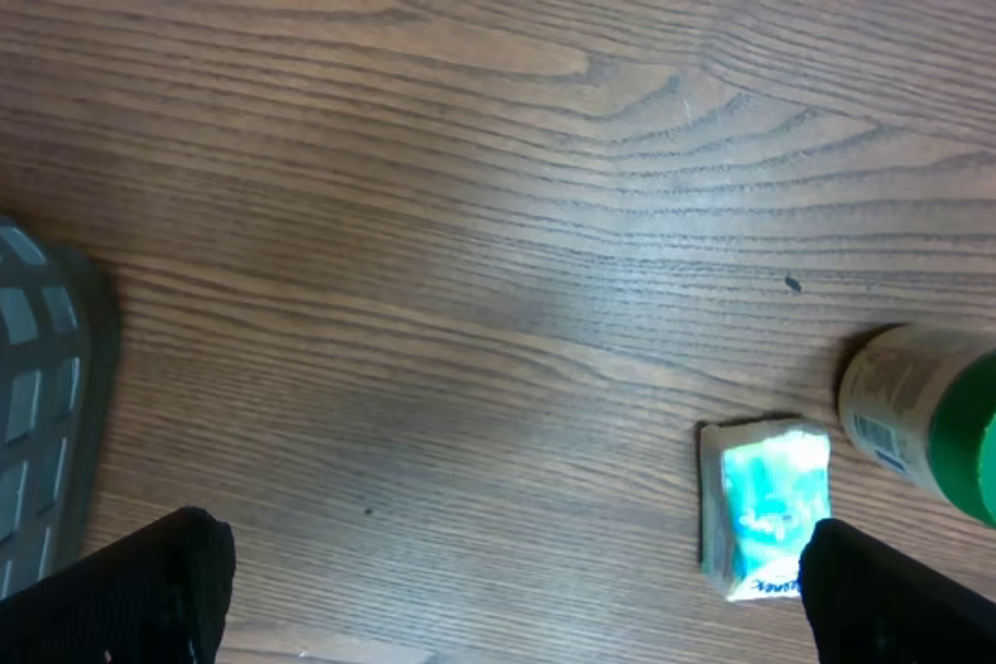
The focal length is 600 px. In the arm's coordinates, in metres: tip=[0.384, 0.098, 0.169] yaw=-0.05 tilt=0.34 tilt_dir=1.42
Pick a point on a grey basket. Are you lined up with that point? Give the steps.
Grey basket: pixel (17, 303)
Going straight down, the gripper lands at: (498, 362)
Offset right in the image ~ -0.150 m
Offset up in the image ~ 0.031 m
Image right, in the arm's axes = (cos(yaw), sin(yaw)) = (cos(-0.05), sin(-0.05)) = (0.999, -0.050)
Image up, in the arm's axes = (-sin(yaw), cos(yaw)) = (0.050, 0.999)
Move = offset right * image right + offset up * image up = -0.150 * (0.999, -0.050) + 0.031 * (0.050, 0.999) = (-0.148, 0.038) m
Target = tip + move = (0.384, 0.098) + (-0.148, 0.038) = (0.236, 0.136) m
Distance to move = sqrt((-0.148)**2 + 0.038**2) = 0.153 m
Lined up (within 0.02 m)? 0.153 >= 0.02, so no
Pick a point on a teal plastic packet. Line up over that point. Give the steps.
Teal plastic packet: pixel (762, 460)
Going straight down, the gripper lands at: (498, 362)
Offset right in the image ~ 0.111 m
Offset up in the image ~ -0.036 m
Image right, in the arm's axes = (cos(yaw), sin(yaw)) = (cos(-0.05), sin(-0.05)) = (0.999, -0.050)
Image up, in the arm's axes = (-sin(yaw), cos(yaw)) = (0.050, 0.999)
Move = offset right * image right + offset up * image up = 0.111 * (0.999, -0.050) + (-0.036) * (0.050, 0.999) = (0.109, -0.042) m
Target = tip + move = (0.384, 0.098) + (0.109, -0.042) = (0.493, 0.056) m
Distance to move = sqrt(0.109**2 + (-0.042)**2) = 0.117 m
Lined up before the move (within 0.02 m)? 0.117 >= 0.02, so no
